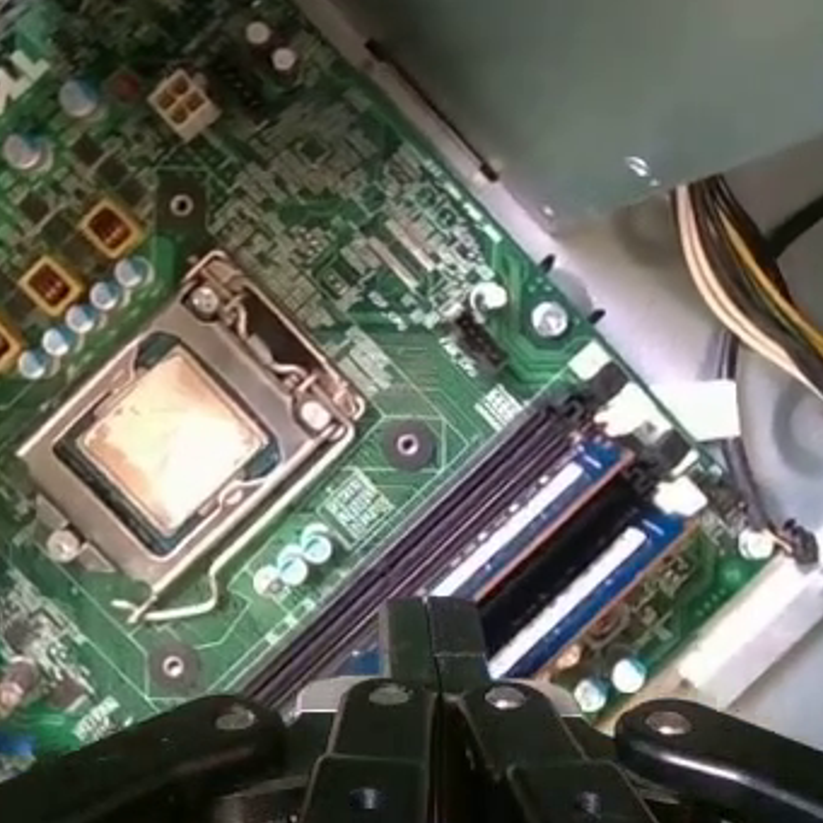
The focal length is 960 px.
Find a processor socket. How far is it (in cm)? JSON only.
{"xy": [170, 459], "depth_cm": 21.4}
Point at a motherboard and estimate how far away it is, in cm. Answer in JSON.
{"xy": [112, 358], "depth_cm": 21.3}
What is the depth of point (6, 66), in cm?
21.3
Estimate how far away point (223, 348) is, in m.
0.213
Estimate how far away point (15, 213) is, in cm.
21.4
